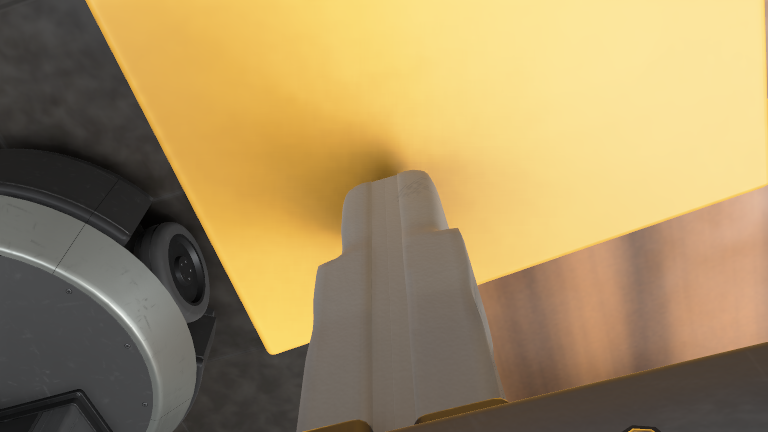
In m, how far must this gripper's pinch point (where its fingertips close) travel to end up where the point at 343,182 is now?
0.015

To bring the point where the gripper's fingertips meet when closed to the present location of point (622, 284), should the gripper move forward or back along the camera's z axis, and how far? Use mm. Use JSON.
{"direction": "forward", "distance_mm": 124}

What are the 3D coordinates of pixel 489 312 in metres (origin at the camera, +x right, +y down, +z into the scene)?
(0.045, 0.041, 0.282)

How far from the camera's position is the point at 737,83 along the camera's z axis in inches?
6.22

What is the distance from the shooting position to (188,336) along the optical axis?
1.003 metres

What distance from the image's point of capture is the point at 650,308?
0.928 ft

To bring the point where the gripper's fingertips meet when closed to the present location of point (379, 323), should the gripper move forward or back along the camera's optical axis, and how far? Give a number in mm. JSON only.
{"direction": "back", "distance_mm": 49}

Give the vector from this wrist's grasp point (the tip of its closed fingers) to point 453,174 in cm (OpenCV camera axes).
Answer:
(1.4, -0.9, 0.6)

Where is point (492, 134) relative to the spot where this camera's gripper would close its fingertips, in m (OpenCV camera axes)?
(0.022, -0.019, 0.003)

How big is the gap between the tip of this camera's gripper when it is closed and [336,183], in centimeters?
1.6

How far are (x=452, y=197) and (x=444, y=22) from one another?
1.65 inches

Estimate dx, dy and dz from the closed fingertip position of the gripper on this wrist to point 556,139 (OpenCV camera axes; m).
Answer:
(0.038, -0.018, 0.005)

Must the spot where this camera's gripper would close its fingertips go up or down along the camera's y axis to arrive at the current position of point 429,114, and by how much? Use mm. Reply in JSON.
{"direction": "up", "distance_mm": 23}

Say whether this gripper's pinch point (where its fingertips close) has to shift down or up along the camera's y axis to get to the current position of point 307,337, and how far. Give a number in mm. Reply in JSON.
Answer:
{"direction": "down", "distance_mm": 33}

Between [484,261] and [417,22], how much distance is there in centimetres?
6.4

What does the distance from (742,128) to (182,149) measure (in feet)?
0.442

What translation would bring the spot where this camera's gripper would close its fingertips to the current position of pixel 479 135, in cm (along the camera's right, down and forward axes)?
(1.9, -1.8, 0.2)

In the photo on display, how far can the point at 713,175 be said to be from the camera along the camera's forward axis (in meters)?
0.169

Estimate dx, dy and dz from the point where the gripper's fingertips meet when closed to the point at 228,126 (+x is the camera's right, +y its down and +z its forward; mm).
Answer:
(-37, -19, -7)

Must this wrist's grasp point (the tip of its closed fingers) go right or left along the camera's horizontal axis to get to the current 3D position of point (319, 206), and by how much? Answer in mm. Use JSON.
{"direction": "left", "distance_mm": 18}
